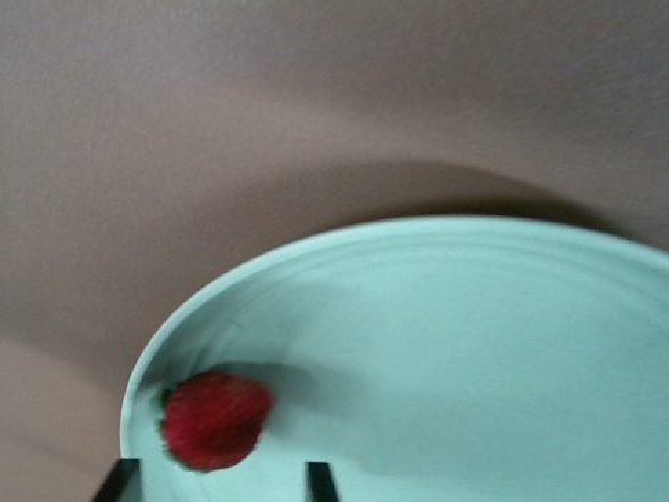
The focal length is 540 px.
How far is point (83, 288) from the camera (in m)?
0.179
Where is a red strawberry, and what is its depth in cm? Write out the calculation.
Position in the image: (215, 411)
Edge pixels: (190, 466), (231, 376)
Span in the image = sqrt((231 - 190)**2 + (466 - 376)**2) = 99 px
Physical span ~ 3.0 cm
Distance from the camera = focal length * physical span / span in the image = 540 * 3.0 / 99 = 16.4 cm
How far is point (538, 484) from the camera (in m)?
0.164
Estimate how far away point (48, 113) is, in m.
0.149
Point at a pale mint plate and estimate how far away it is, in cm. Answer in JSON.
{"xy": [486, 373], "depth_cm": 14.8}
